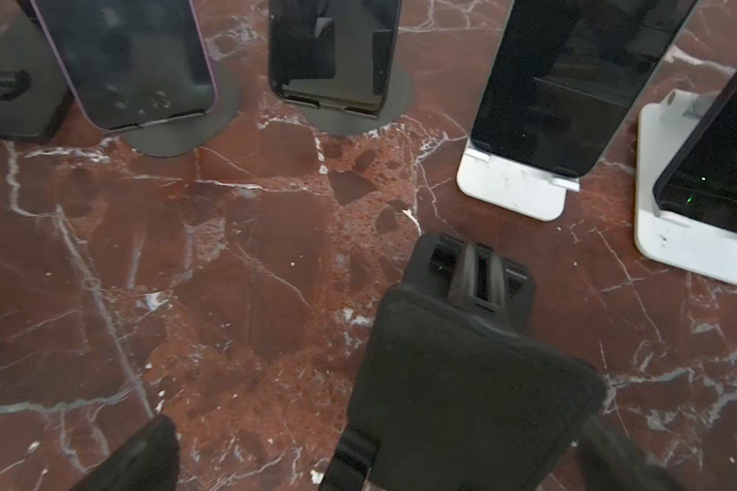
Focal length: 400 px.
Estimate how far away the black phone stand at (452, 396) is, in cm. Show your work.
Actual size ~ 6.5 cm
Opposite edges: (365, 351), (561, 454)
Size in the image = sqrt((561 - 365)**2 + (454 - 351)**2) = 221 px
Distance = focal length * actual size / size in the image = 400 * 6.5 / 221 = 11.8 cm
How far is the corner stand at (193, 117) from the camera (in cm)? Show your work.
Actual size ~ 7.8 cm
Opposite edges: (140, 153), (240, 87)
Size in the image = sqrt((240 - 140)**2 + (153 - 87)**2) = 120 px
Distance = focal length * actual size / size in the image = 400 * 7.8 / 120 = 26.0 cm
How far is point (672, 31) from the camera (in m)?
0.174
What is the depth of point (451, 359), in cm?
11.8
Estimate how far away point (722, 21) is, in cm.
32.9
